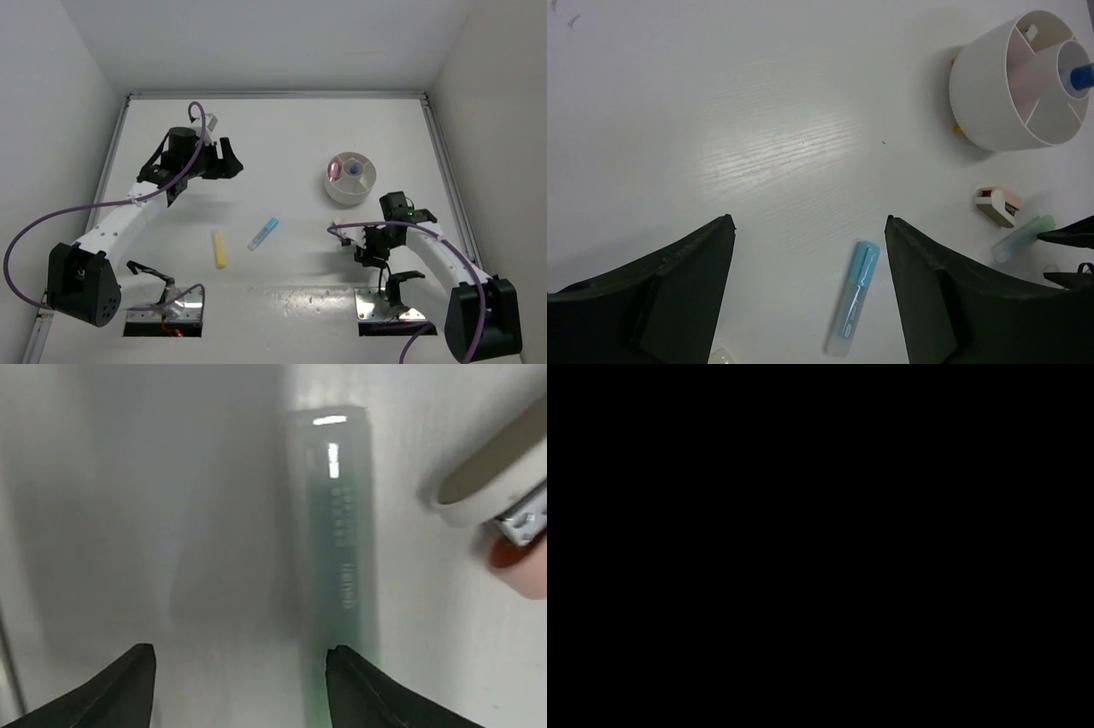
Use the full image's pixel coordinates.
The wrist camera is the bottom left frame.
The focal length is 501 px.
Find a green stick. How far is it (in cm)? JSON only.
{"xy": [334, 569], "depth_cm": 15.6}
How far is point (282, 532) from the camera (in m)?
0.155
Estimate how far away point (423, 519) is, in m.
0.153
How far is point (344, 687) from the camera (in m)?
0.124
